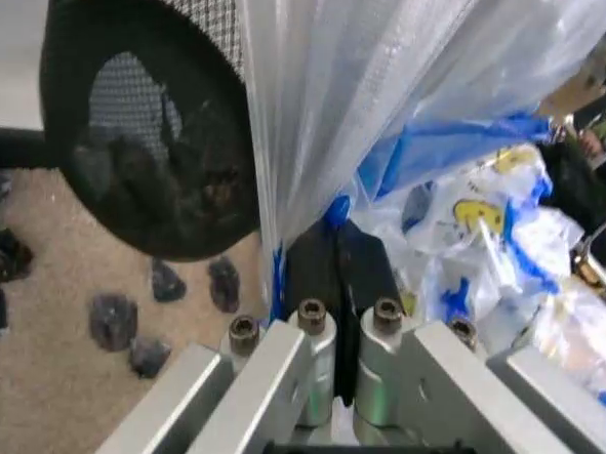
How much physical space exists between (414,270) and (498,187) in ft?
0.816

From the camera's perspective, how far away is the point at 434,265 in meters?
0.669

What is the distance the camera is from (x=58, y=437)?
0.335 metres

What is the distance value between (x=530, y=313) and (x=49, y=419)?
2.770ft

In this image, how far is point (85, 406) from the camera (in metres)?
0.361

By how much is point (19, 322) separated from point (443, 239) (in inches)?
27.66

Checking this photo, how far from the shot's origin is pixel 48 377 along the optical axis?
1.151ft

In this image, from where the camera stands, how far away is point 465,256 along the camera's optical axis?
693mm

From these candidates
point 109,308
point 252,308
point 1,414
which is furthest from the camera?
point 252,308

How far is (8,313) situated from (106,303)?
9.6 centimetres

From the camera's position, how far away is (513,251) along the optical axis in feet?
2.231

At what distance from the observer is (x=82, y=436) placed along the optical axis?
0.348m

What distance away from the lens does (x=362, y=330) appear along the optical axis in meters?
0.089

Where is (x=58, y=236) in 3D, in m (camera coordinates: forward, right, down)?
(0.422, -0.314, 0.009)

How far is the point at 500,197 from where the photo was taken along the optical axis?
720 millimetres

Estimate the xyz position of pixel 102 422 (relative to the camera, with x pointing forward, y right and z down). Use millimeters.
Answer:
(365, -223, 163)

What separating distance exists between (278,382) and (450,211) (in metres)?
0.775

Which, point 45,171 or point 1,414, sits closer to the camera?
point 1,414

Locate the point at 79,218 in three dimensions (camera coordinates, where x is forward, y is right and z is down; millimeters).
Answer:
(450, -306, -9)

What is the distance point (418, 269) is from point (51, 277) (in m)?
0.609

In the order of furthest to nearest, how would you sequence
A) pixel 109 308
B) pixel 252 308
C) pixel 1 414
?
1. pixel 252 308
2. pixel 109 308
3. pixel 1 414

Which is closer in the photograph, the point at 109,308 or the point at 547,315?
the point at 109,308

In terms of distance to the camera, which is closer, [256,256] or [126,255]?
[126,255]
